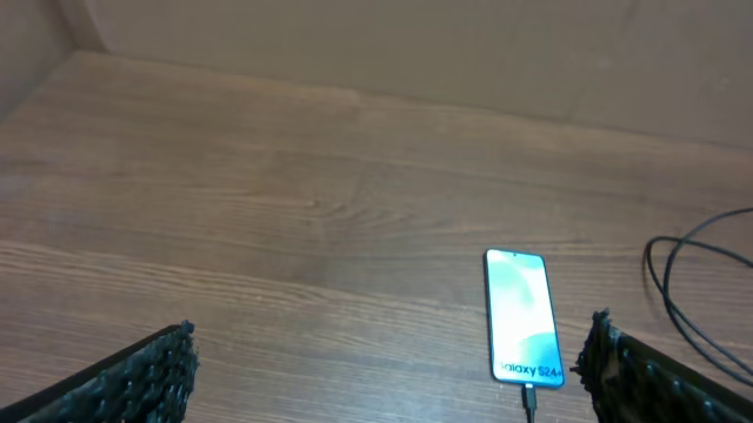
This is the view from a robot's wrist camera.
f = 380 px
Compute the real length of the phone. 15.3 cm
